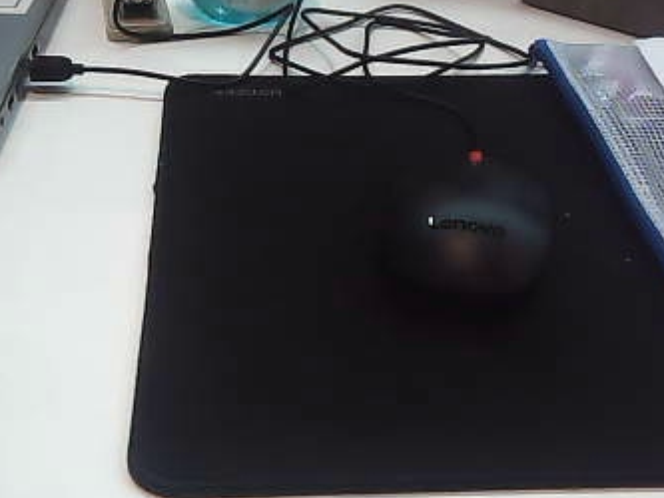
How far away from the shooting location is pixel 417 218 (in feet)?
1.100

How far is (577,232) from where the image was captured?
0.380 meters

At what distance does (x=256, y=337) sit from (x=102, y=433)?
0.213 feet

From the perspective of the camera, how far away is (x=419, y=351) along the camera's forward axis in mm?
311

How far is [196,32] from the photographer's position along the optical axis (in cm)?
54.8

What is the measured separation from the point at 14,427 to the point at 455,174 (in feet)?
0.611

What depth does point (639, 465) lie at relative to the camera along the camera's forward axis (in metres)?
0.273

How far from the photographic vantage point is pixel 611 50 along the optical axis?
20.12 inches

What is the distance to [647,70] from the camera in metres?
0.496

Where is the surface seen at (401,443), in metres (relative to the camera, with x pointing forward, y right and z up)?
(0.274, 0.021, -0.059)

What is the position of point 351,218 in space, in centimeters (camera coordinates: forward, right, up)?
(38.1, 0.8, 1.3)

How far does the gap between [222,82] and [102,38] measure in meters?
0.100

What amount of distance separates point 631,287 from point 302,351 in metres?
0.131

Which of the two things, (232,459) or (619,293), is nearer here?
(232,459)

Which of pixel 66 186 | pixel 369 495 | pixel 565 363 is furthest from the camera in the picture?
pixel 66 186

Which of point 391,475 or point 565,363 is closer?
point 391,475

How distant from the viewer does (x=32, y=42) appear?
481mm

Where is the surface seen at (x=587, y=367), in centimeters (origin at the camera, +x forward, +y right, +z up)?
(30.9, 8.6, -4.0)

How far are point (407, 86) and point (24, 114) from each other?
19.7cm

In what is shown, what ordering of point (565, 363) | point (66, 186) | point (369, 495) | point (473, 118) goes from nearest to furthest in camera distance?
1. point (369, 495)
2. point (565, 363)
3. point (66, 186)
4. point (473, 118)

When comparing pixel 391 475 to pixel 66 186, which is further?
pixel 66 186

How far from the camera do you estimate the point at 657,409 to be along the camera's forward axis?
0.964 feet

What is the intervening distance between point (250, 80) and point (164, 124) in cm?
6.6
